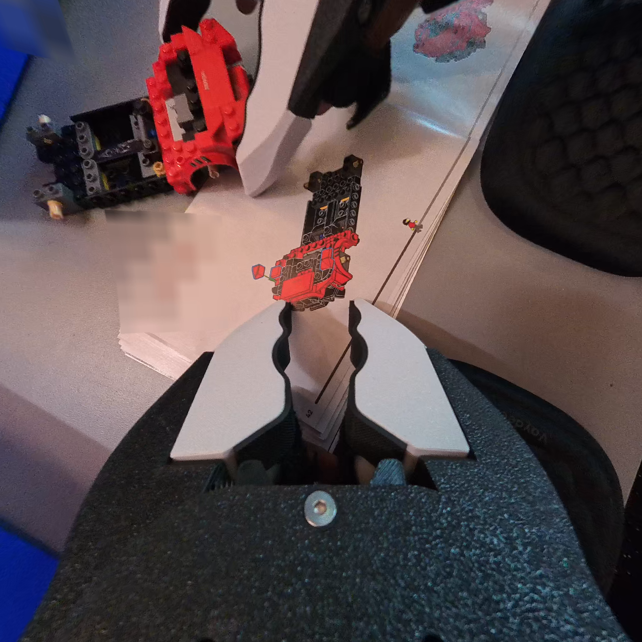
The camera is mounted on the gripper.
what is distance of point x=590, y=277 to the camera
14.7cm
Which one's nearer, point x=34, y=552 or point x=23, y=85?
point x=34, y=552
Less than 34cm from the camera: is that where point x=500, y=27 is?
yep
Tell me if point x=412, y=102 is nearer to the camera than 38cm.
yep
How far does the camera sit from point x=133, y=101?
15.3cm
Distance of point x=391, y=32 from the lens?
10.1cm
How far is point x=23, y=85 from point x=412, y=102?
24.2cm
